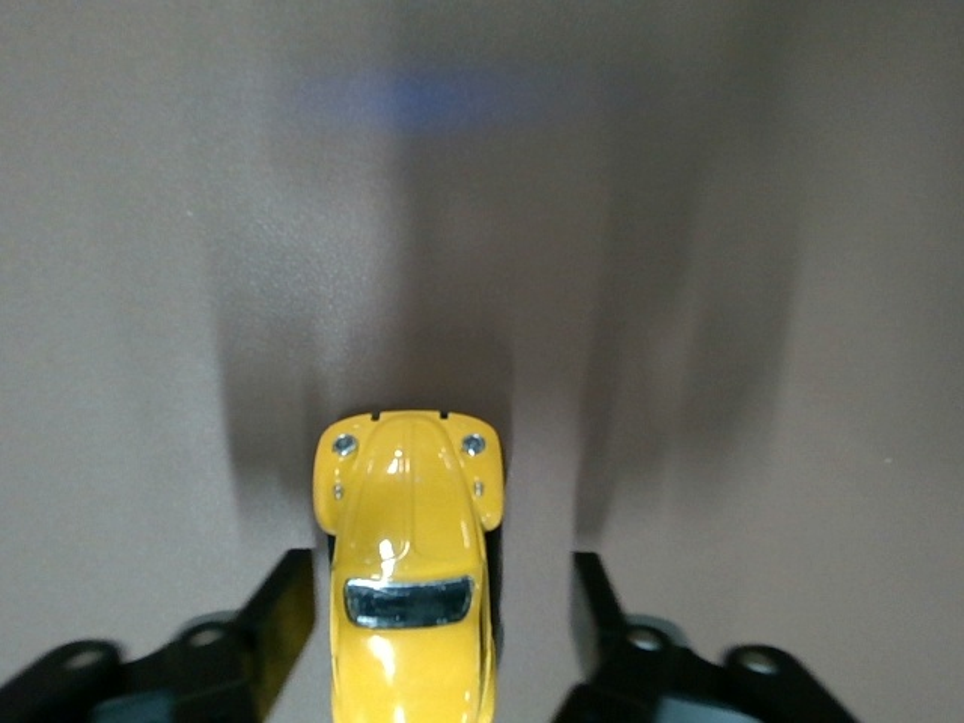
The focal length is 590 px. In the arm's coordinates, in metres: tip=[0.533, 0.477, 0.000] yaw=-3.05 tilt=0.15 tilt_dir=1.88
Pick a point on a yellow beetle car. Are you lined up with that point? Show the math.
Yellow beetle car: pixel (410, 482)
Spot straight below the gripper: (447, 576)
Gap right in the image ≈ -0.008 m
Gap up in the image ≈ 0.037 m
Image right, in the arm's axes = (cos(yaw), sin(yaw)) = (cos(-3.05), sin(-3.05)) = (-0.996, -0.091)
Image up, in the arm's axes = (-sin(yaw), cos(yaw)) = (0.091, -0.996)
Move = gap right · image right + gap up · image up = -0.008 · (-0.996, -0.091) + 0.037 · (0.091, -0.996) = (0.011, -0.036) m
New position = tip + move = (0.533, 0.477) + (0.011, -0.036) = (0.544, 0.441) m
Distance to move = √(0.011² + (-0.036)²) = 0.038 m
Lined up (within 0.02 m)? 0.038 ≥ 0.02, so no
